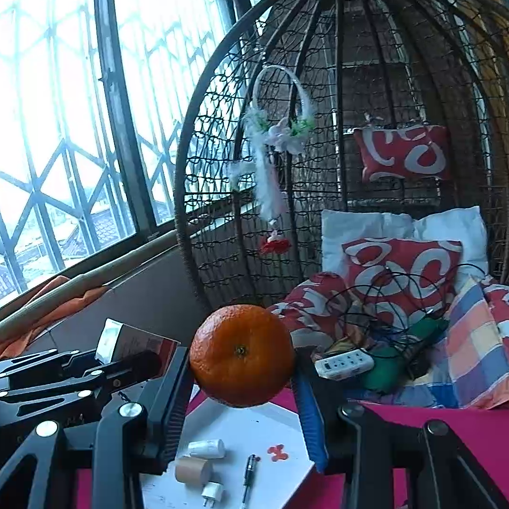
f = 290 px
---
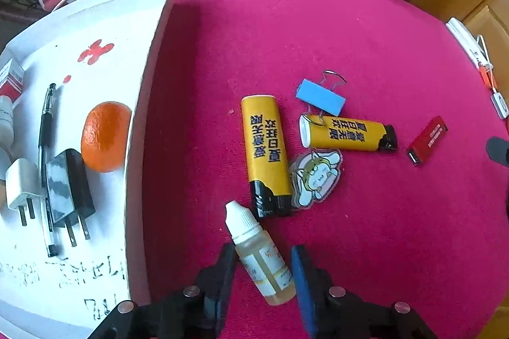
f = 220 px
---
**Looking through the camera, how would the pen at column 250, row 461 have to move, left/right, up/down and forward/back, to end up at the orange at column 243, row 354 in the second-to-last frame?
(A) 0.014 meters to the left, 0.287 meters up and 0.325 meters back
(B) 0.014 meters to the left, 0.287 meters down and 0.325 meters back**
(A)

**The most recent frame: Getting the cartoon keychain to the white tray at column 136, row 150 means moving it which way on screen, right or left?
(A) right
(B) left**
(B)

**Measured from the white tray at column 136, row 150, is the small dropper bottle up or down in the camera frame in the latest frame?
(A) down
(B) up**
(A)

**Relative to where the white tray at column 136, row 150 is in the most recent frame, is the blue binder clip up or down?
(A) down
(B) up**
(B)

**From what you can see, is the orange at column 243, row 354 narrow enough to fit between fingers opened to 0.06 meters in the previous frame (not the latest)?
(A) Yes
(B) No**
(A)

